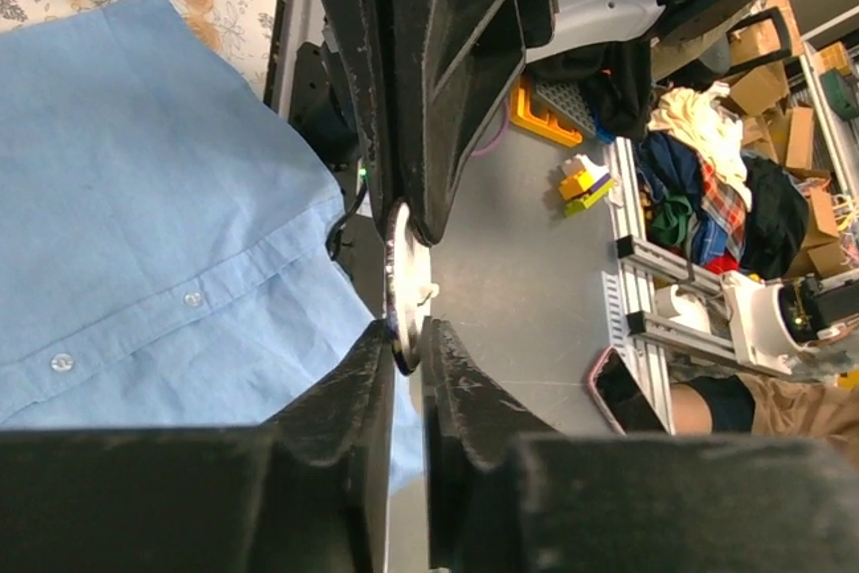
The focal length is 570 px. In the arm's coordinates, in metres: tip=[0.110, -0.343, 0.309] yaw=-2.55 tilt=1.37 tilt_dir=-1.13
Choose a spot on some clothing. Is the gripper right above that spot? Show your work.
Clothing: at (103, 287)
Where the gripper would land: (143, 449)
Gap right in the image ≈ -0.045 m
Gap up in the image ≈ 0.099 m
Image right, in the arm's axes = (cos(yaw), sin(yaw)) = (cos(-2.55), sin(-2.55)) = (-0.830, -0.558)
Image up, in the arm's axes = (-sin(yaw), cos(yaw)) = (0.558, -0.830)
Move = gap right × image right + gap up × image up = -0.045 × (-0.830, -0.558) + 0.099 × (0.558, -0.830) = (0.093, -0.057) m
Target = tip + move = (0.110, -0.343) + (0.093, -0.057) = (0.203, -0.400) m
Length of the move = √(0.093² + (-0.057)²) = 0.109 m
Lined up (within 0.02 m)? 0.109 ≥ 0.02, so no
